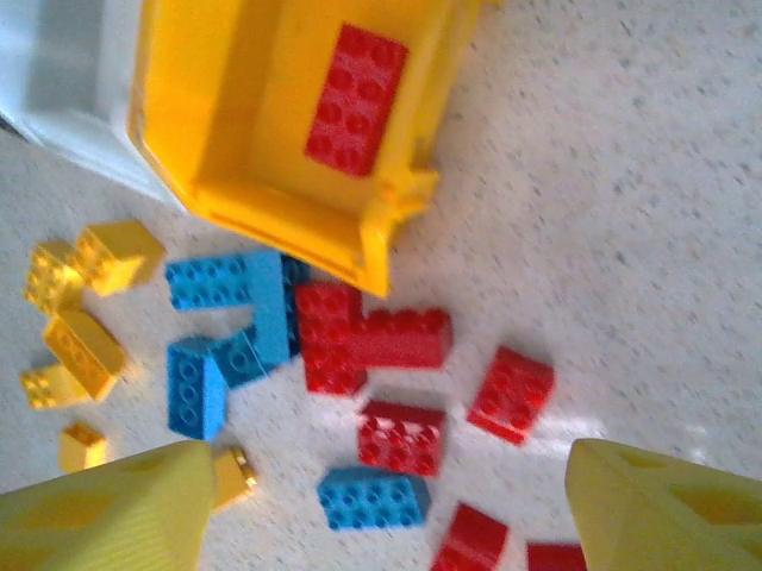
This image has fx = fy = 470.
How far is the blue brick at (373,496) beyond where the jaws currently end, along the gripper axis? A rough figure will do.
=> 12 cm
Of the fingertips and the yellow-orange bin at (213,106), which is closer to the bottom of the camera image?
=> the fingertips
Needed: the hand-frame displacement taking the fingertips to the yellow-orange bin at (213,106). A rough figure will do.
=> 8 cm to the left; 5 cm up; 17 cm forward
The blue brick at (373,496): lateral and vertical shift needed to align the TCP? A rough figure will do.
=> 1 cm to the left; 16 cm down
